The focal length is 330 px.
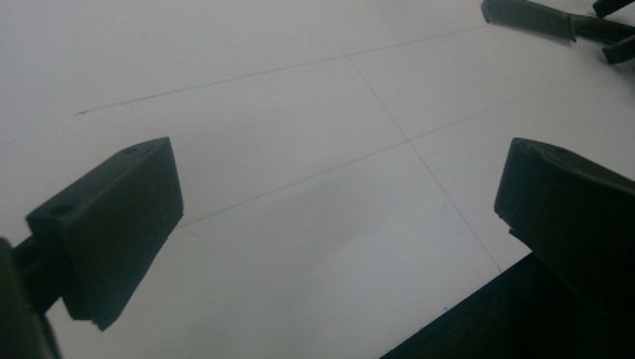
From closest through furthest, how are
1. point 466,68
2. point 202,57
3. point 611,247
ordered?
point 611,247 < point 202,57 < point 466,68

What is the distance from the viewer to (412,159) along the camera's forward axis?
23.5 centimetres

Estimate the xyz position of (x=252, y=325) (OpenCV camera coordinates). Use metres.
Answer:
(-0.032, 0.072, 0.161)

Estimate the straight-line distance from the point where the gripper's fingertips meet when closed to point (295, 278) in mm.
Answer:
92

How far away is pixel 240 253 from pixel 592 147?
0.314m

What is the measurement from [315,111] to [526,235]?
17.7cm

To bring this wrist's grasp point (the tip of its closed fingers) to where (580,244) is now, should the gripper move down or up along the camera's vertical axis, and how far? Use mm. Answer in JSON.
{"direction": "down", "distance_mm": 18}

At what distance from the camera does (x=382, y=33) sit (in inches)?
11.78

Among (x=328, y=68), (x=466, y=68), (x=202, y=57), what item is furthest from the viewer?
(x=466, y=68)

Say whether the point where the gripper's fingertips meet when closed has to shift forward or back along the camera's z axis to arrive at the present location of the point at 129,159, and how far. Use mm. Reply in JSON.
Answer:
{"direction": "back", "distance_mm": 35}

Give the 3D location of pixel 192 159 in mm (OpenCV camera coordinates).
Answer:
(-76, -12, 198)

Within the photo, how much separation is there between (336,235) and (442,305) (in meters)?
0.073

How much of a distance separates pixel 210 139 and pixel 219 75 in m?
0.057

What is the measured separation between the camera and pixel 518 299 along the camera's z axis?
0.197 meters

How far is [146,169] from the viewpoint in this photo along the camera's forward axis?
73 mm

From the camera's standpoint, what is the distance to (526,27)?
358mm

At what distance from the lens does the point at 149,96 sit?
0.212 metres

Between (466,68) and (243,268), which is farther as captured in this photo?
(466,68)

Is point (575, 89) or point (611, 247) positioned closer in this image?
point (611, 247)

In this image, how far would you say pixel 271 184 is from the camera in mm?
201

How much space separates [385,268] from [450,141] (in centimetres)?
12.0

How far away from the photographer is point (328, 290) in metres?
0.177

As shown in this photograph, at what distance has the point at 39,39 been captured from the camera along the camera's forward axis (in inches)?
8.45

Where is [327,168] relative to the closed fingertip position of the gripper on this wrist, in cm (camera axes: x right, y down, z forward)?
(0.2, -0.3, 10.8)

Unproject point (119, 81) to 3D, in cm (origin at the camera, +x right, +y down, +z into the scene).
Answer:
(-13.1, -6.5, 21.3)

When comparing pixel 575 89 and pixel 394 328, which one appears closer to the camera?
pixel 394 328

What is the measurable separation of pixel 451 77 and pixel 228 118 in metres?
0.200
